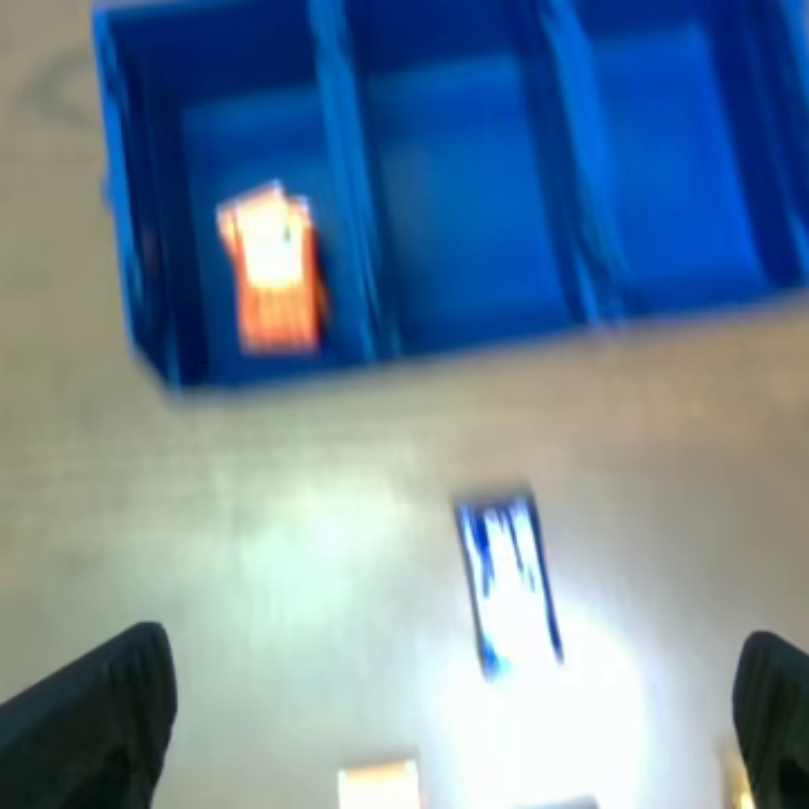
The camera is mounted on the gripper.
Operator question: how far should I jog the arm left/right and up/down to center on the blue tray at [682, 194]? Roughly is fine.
Shift it 4 inches right and 0 inches up.

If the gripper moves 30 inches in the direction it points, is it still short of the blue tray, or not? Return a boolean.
false

